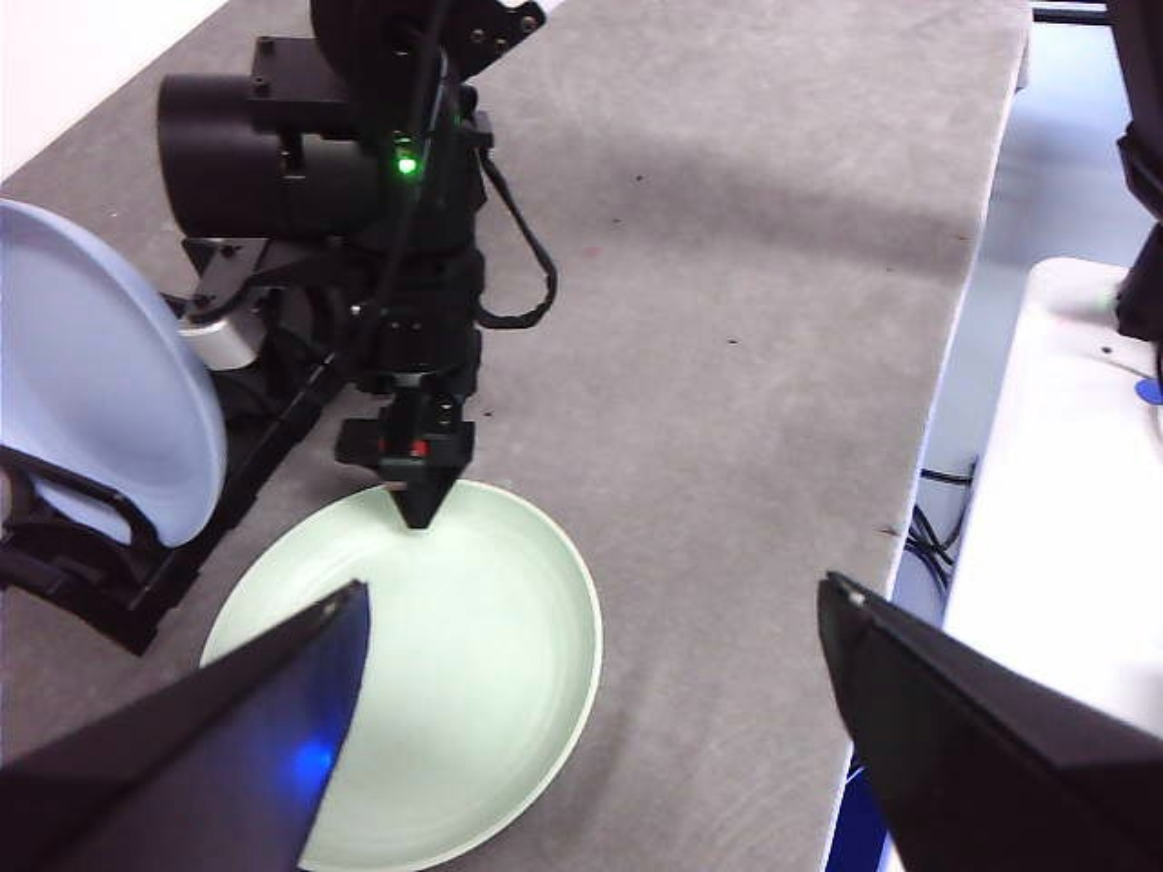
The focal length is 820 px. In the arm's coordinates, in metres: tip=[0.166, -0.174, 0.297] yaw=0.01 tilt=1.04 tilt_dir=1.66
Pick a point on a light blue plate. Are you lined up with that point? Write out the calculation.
Light blue plate: at (91, 382)
Where the gripper would land if lowered vertically: below the picture
Error right in the picture ≈ -0.301 m
Error up in the picture ≈ 0.252 m
Picture right, in the arm's axes = (cos(yaw), sin(yaw)) = (cos(0.01), sin(0.01)) = (1.000, 0.010)
Picture up, in the arm's axes = (-sin(yaw), cos(yaw)) = (-0.010, 1.000)
Move = error right × picture right + error up × picture up = -0.301 × (1.000, 0.010) + 0.252 × (-0.010, 1.000) = (-0.304, 0.249) m
New position = tip + move = (0.166, -0.174) + (-0.304, 0.249) = (-0.138, 0.075) m
Length of the move = √((-0.304)² + 0.249²) = 0.393 m
Lined up (within 0.02 m)? 0.393 ≥ 0.02, so no
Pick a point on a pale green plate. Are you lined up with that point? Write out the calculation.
Pale green plate: at (457, 674)
Where the gripper would land if lowered vertically: below the picture
Error right in the picture ≈ -0.109 m
Error up in the picture ≈ 0.114 m
Picture right, in the arm's axes = (cos(yaw), sin(yaw)) = (cos(0.01), sin(0.01)) = (1.000, 0.010)
Picture up, in the arm's axes = (-sin(yaw), cos(yaw)) = (-0.010, 1.000)
Move = error right × picture right + error up × picture up = -0.109 × (1.000, 0.010) + 0.114 × (-0.010, 1.000) = (-0.110, 0.113) m
New position = tip + move = (0.166, -0.174) + (-0.110, 0.113) = (0.056, -0.061) m
Length of the move = √((-0.110)² + 0.113²) = 0.158 m
Lined up (within 0.02 m)? 0.158 ≥ 0.02, so no
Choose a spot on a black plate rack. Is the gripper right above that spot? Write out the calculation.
Black plate rack: at (109, 565)
Where the gripper would land if lowered vertically: below the picture
Error right in the picture ≈ -0.303 m
Error up in the picture ≈ 0.176 m
Picture right, in the arm's axes = (cos(yaw), sin(yaw)) = (cos(0.01), sin(0.01)) = (1.000, 0.010)
Picture up, in the arm's axes = (-sin(yaw), cos(yaw)) = (-0.010, 1.000)
Move = error right × picture right + error up × picture up = -0.303 × (1.000, 0.010) + 0.176 × (-0.010, 1.000) = (-0.305, 0.173) m
New position = tip + move = (0.166, -0.174) + (-0.305, 0.173) = (-0.139, -0.001) m
Length of the move = √((-0.305)² + 0.173²) = 0.351 m
Lined up (within 0.02 m)? 0.351 ≥ 0.02, so no
